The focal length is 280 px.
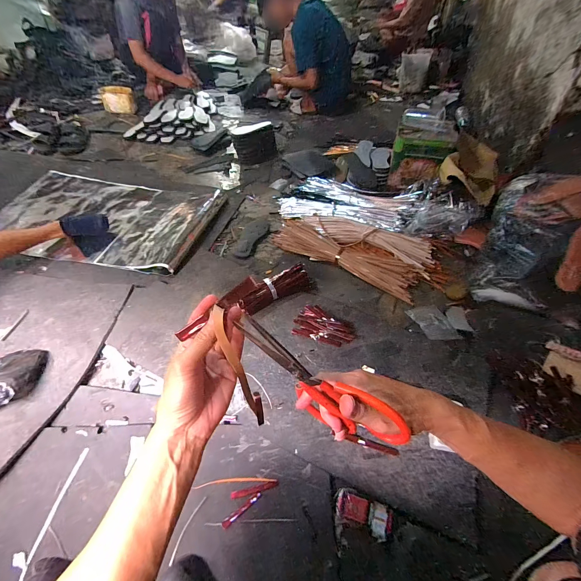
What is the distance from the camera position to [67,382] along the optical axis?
0.77 meters

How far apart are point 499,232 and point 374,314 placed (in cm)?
51.0

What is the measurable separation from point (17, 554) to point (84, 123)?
2.16 meters

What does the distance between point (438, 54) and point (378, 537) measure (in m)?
2.54

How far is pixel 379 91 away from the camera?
1.96m

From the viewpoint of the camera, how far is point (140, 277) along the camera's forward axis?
3.152 ft

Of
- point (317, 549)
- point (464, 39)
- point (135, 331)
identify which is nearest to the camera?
point (317, 549)

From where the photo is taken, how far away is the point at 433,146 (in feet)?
3.50

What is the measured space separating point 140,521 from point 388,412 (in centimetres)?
23.8

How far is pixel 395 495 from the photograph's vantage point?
0.59m

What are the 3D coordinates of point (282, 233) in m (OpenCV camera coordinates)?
(-0.032, -0.216, 1.063)

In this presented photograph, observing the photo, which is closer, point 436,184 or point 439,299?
point 439,299

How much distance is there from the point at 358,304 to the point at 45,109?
233.3cm

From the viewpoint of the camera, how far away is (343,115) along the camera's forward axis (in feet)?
5.93

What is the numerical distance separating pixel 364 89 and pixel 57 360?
94.88 inches

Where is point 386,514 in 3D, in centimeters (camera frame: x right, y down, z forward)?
(19.9, 46.4, 57.8)

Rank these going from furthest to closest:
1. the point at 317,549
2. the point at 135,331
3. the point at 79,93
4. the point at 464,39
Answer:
the point at 79,93
the point at 464,39
the point at 135,331
the point at 317,549

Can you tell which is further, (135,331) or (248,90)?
(248,90)

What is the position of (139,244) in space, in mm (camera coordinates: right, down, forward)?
(-594, -179, 1098)

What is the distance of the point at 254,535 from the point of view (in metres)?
0.57

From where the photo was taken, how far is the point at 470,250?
995mm

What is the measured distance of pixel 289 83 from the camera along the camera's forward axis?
1616 mm

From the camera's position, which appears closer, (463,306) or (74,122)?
(463,306)
